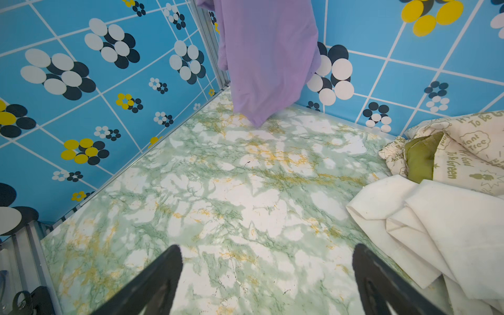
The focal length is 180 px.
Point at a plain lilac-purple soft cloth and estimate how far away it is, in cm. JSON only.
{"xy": [254, 49], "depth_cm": 41.3}
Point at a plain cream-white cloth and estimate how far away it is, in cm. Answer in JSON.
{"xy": [461, 215], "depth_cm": 26.9}
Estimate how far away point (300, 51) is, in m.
0.43
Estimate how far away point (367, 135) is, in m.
0.49
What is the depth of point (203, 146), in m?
0.56
